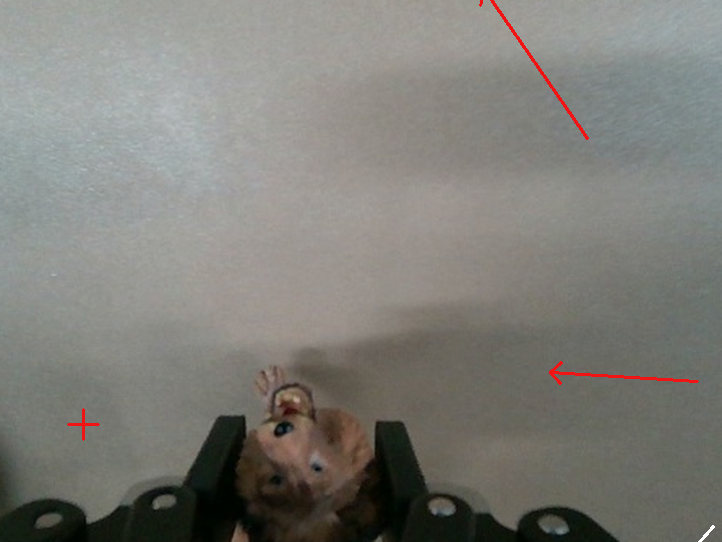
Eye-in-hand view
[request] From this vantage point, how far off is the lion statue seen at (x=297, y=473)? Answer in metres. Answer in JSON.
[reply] {"value_m": 0.13}
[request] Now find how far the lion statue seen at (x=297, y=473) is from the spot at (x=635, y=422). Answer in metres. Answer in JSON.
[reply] {"value_m": 0.13}
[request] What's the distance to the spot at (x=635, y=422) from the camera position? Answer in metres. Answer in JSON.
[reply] {"value_m": 0.21}
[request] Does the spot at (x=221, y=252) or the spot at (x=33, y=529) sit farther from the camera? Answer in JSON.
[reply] {"value": "spot at (x=221, y=252)"}
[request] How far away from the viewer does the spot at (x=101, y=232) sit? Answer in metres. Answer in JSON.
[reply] {"value_m": 0.20}
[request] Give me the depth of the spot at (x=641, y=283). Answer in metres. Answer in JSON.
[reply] {"value_m": 0.20}
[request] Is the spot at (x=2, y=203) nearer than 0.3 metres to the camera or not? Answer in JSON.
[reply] {"value": true}
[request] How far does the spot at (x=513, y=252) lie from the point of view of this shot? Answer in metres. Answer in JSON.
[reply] {"value_m": 0.20}
